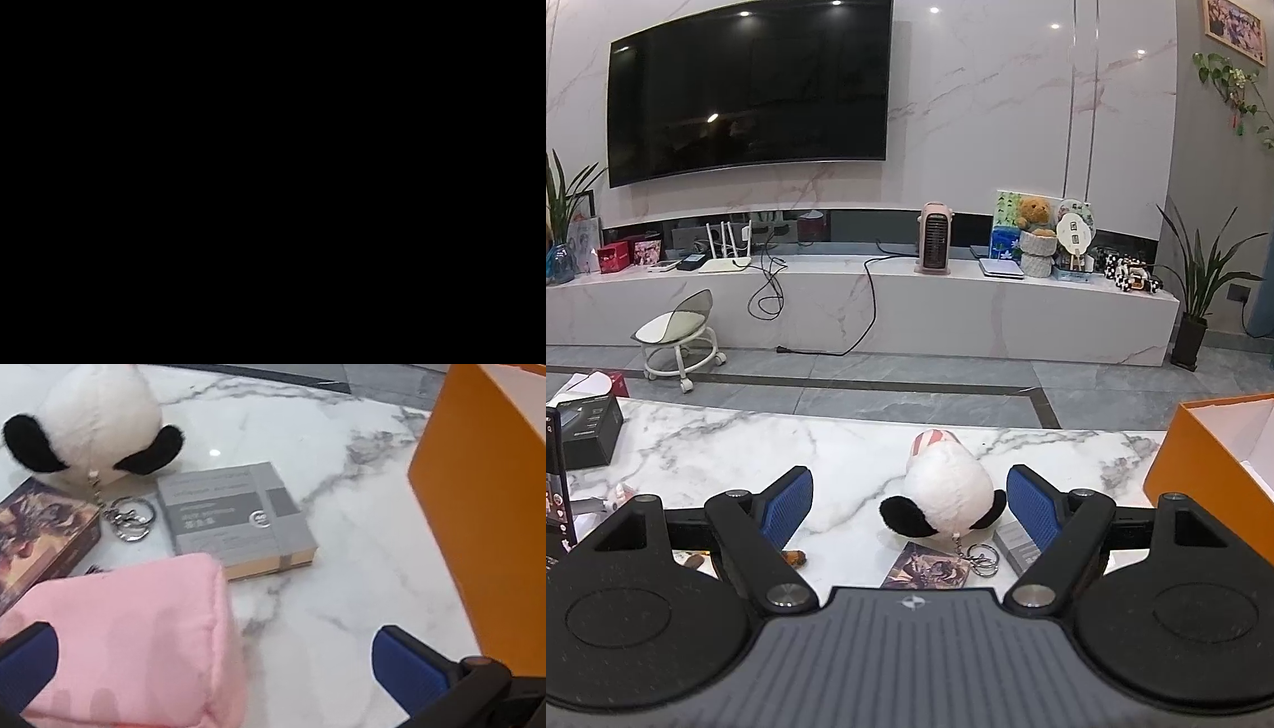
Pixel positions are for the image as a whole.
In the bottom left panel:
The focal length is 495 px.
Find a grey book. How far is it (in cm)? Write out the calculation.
Pixel: (236, 519)
Edge pixels: (167, 532), (301, 511)
Size in the image = sqrt((301 - 167)**2 + (532 - 511)**2) = 136 px
Actual size ~ 8.4 cm
Distance = focal length * actual size / size in the image = 495 * 8.4 / 136 = 30.6 cm
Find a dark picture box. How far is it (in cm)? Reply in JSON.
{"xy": [23, 541], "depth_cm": 25.7}
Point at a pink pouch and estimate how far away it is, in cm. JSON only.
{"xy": [142, 641], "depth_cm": 19.2}
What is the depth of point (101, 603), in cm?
21.3
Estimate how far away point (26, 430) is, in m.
0.286
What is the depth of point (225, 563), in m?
0.273
